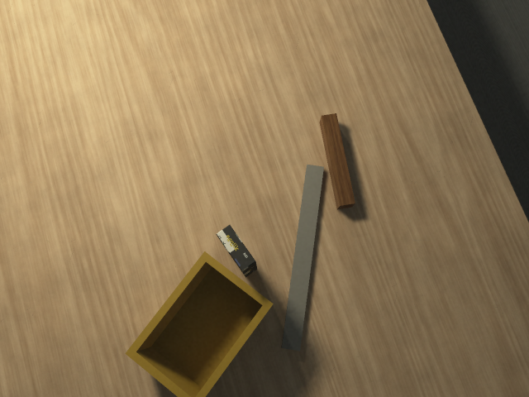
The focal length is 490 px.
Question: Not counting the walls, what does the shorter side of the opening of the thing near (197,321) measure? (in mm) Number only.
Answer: 79

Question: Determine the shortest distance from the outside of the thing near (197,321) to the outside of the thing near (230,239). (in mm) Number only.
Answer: 6

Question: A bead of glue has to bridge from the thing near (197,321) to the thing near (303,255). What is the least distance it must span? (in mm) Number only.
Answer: 19

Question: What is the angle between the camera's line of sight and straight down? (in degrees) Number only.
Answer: 12

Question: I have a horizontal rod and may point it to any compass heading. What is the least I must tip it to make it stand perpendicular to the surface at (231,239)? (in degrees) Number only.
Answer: 90

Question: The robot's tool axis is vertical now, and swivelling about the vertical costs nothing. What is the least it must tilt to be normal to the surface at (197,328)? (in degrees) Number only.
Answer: 0

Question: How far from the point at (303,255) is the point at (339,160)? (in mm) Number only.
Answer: 129

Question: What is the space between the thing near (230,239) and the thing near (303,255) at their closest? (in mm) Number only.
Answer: 44

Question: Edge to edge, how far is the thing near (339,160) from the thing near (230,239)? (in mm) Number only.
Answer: 129

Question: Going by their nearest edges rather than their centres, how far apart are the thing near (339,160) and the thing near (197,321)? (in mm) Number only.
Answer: 147

